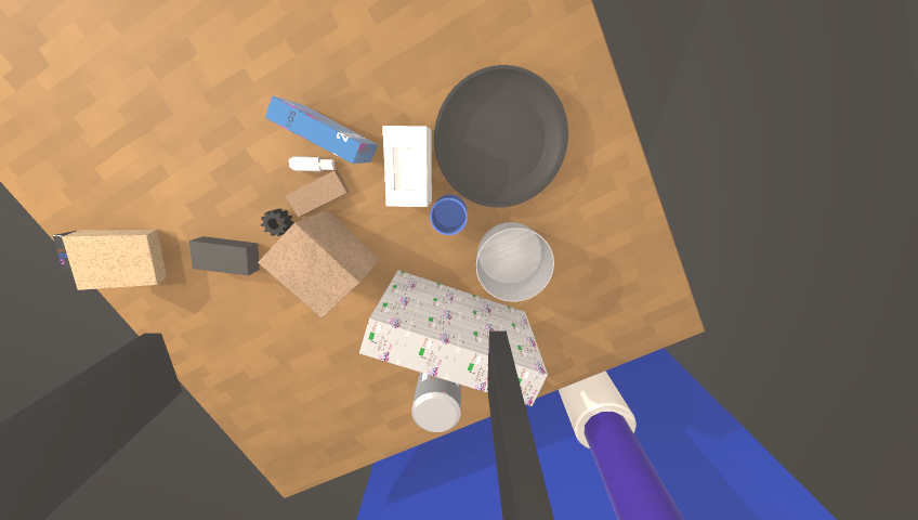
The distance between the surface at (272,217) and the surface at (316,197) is 0.060 m.
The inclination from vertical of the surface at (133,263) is 66 deg.
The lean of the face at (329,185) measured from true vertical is 90 deg.
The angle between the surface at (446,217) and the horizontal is 0 deg.
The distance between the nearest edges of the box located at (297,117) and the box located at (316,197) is 0.027 m.
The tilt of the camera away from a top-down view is 18 deg.
